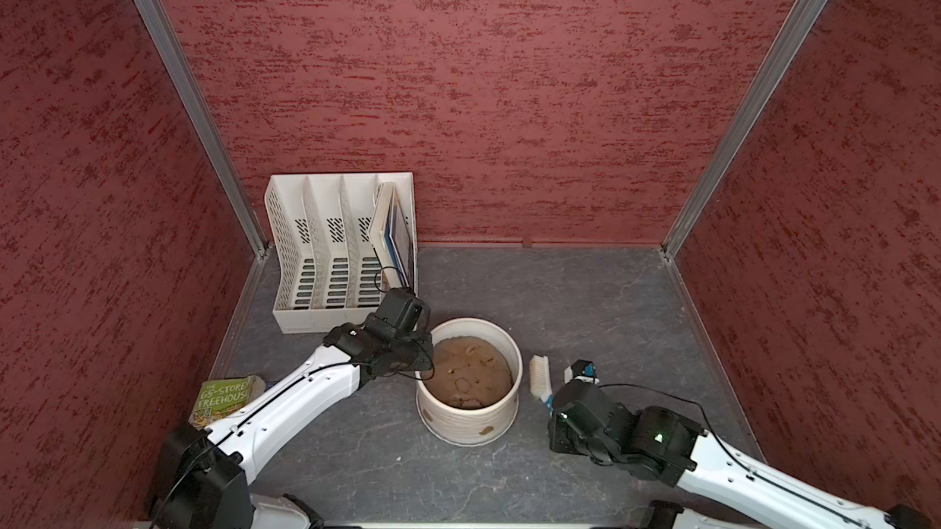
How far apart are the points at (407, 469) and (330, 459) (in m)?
0.156
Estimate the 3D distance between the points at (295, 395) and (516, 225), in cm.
87.0
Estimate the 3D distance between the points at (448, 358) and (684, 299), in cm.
71.7
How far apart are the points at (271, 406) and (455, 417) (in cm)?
35.9
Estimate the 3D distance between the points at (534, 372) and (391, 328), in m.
0.342
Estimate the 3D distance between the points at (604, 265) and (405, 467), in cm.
75.2
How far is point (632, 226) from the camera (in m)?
1.226
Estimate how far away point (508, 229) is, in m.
1.238
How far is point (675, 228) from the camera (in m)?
1.197
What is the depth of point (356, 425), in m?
0.906
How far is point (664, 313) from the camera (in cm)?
109.8
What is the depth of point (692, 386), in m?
0.968
